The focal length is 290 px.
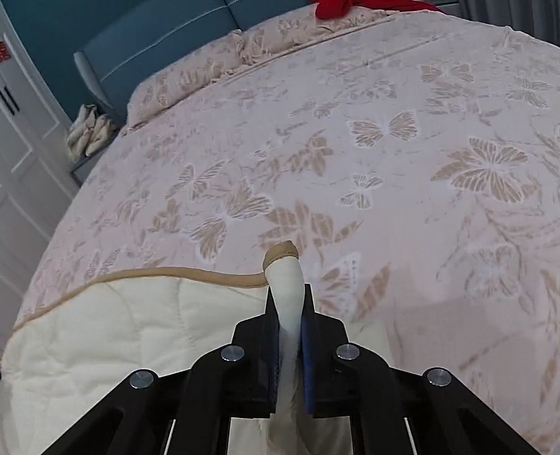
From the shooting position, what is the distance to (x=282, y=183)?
454mm

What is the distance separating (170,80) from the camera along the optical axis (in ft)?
3.932

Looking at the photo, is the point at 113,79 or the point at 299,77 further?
the point at 113,79

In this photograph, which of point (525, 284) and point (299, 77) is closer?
point (525, 284)

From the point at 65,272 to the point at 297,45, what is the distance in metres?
1.201

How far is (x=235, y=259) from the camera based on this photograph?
381 millimetres

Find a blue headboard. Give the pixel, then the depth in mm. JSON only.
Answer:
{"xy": [240, 2], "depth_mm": 1261}

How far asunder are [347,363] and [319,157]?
1.376 ft

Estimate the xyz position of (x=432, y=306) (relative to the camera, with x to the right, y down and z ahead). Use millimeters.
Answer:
(136, 72, 233)

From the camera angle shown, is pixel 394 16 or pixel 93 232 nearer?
pixel 93 232

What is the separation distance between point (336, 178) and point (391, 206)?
0.330 feet

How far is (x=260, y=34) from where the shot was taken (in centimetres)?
112.9

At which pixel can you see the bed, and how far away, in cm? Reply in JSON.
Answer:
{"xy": [430, 140], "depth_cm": 38.5}

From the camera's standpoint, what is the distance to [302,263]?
0.331m

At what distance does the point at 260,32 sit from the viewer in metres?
1.135

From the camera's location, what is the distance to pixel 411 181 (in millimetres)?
346

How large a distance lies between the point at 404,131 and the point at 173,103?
114.1 centimetres

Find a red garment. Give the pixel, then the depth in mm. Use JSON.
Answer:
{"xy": [345, 0], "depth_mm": 1022}

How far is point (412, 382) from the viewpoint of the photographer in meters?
0.067

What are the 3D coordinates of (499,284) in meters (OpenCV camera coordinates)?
(0.201, 0.054, 0.212)
